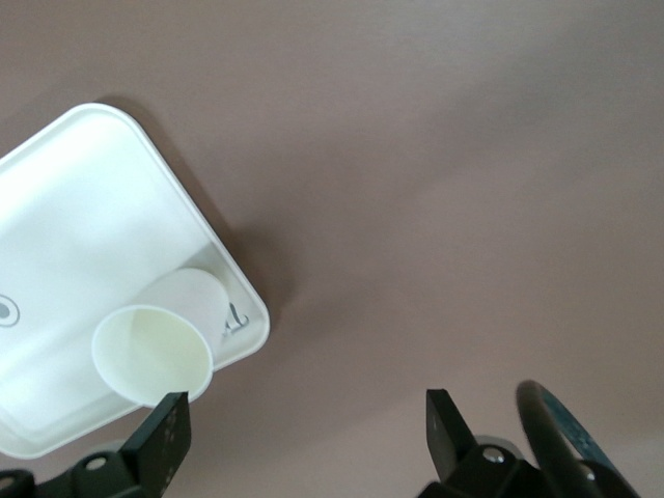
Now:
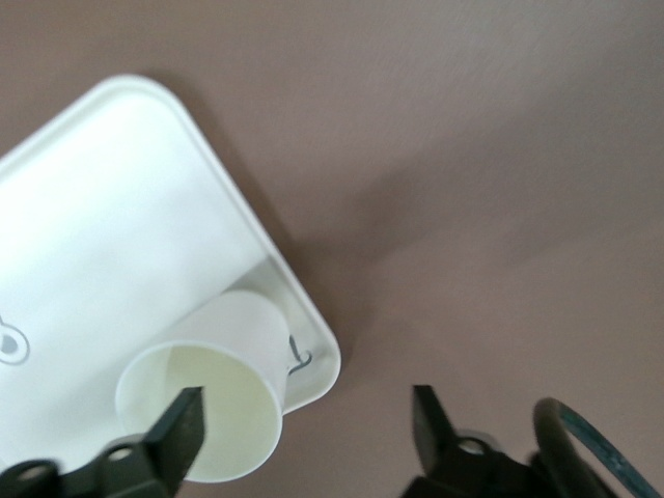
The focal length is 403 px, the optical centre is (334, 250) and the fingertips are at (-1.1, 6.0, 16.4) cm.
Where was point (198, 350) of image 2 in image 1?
[156, 313]
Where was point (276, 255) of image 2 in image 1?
[217, 242]
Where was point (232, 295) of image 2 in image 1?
[184, 272]
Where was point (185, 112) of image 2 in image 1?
[140, 130]
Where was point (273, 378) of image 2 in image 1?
[211, 339]
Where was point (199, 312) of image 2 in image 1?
[157, 284]
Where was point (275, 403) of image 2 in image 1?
[210, 358]
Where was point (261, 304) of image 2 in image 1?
[206, 279]
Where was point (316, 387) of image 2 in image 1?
[250, 344]
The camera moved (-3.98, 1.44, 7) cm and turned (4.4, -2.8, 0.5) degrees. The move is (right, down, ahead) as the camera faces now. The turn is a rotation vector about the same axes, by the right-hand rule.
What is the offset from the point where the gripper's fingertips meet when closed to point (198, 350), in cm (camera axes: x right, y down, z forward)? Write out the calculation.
In image 1: (156, 313)
Lens distortion: small
Corrected for the turn = (156, 313) rotated by (-4.4, 2.8, -0.5) degrees = (177, 345)
Parallax in x = 177 - 198 = -21 px
Pixels from centre = 177 - 334 = -157 px
Depth = (focal length × move right - pixels from centre × move ahead) / parallax = (403 × (-3.98) - (-157) × 7) / (-21) = (-1603.94 - (-1099)) / (-21) = -504.94 / (-21) = 24.0 cm
Right of the camera = (x - centre x) × depth / focal length = (198 - 334) × 24.0 / 403 = -8.1 cm
Down from the camera = (y - centre y) × depth / focal length = (350 - 250) × 24.0 / 403 = 6.0 cm
Offset = (right, down, depth) - fingertips = (-8.1, 6.0, 24.0) - (-1.1, 6.0, 16.4) = (-7.0, 0.0, 7.6) cm
Between the fingers? no
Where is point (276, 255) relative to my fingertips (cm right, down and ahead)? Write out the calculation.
In image 1: (217, 242)
Lens distortion: small
Corrected for the turn = (217, 242) rotated by (-4.4, 2.8, -0.5) degrees = (238, 274)
Parallax in x = 238 - 276 = -38 px
Pixels from centre = 238 - 334 = -96 px
Depth = (focal length × move right - pixels from centre × move ahead) / parallax = (403 × (-3.98) - (-96) × 7) / (-38) = (-1603.94 - (-672)) / (-38) = -931.94 / (-38) = 24.5 cm
Right of the camera = (x - centre x) × depth / focal length = (276 - 334) × 24.5 / 403 = -3.5 cm
Down from the camera = (y - centre y) × depth / focal length = (255 - 250) × 24.5 / 403 = 0.3 cm
Offset = (right, down, depth) - fingertips = (-3.5, 0.3, 24.5) - (-1.1, 6.0, 16.4) = (-2.4, -5.7, 8.1) cm
Between the fingers? no
